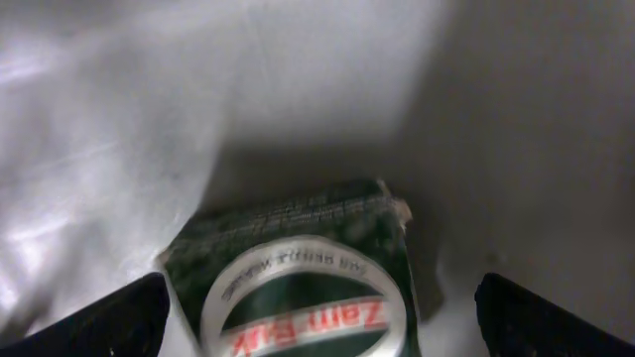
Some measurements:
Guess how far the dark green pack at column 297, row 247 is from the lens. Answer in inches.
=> 3.1 inches
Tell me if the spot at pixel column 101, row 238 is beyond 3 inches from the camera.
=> yes
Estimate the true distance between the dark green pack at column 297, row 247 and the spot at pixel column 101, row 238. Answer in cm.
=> 7.0 centimetres
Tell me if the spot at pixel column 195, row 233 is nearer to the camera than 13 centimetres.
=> yes
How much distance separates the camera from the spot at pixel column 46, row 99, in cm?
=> 9.1 centimetres
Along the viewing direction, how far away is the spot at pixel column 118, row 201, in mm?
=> 101 millimetres
